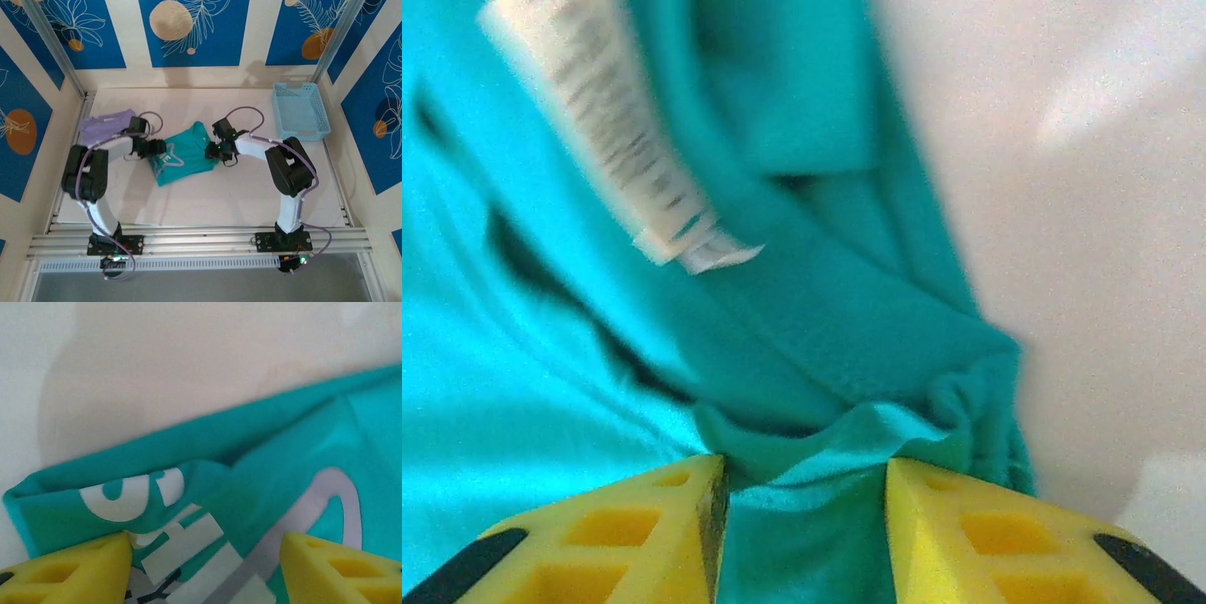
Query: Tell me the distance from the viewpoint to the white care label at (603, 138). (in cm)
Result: 9.0 cm
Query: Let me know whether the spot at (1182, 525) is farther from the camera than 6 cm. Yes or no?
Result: yes
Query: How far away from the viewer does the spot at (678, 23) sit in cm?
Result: 9.3 cm
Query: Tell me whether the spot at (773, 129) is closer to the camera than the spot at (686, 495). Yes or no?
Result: no
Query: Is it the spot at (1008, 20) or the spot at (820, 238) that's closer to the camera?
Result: the spot at (1008, 20)
